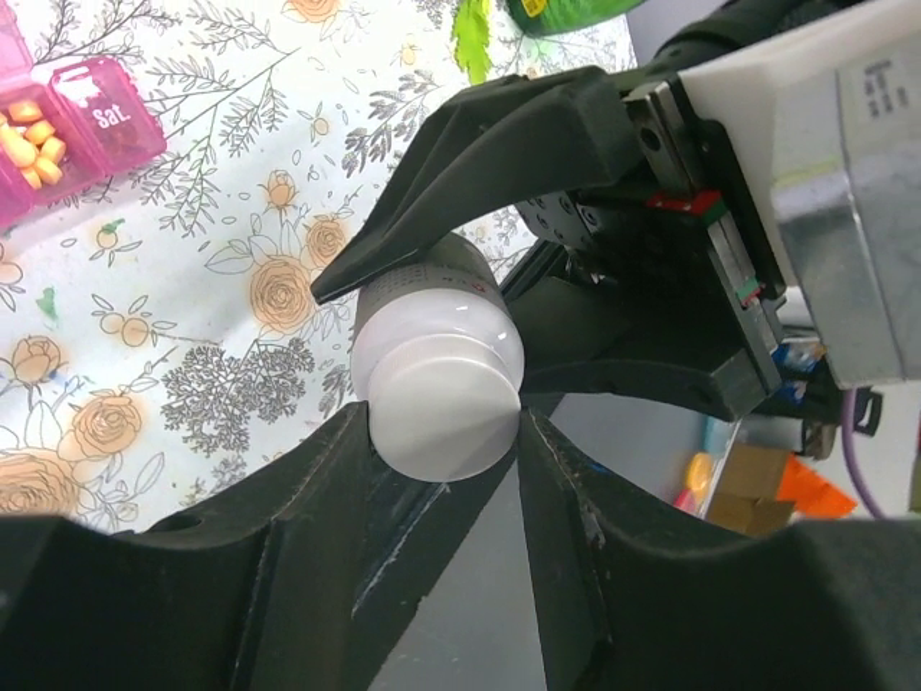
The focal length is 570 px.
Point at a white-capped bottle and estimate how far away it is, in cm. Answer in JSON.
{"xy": [436, 351], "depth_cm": 13.6}
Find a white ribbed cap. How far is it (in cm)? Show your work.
Location: (442, 395)
Edge pixels: (369, 408), (520, 408)
Size in pixels = 520 − 369 = 151 px
True size ≈ 3.7 cm
Distance from the camera = focal length × true size ÷ size in pixels = 570 × 3.7 ÷ 151 = 14.0 cm
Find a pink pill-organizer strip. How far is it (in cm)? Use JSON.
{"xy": [94, 108], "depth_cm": 21.5}
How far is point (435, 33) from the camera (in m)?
0.38
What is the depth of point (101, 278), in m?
0.24
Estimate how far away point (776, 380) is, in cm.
14.6
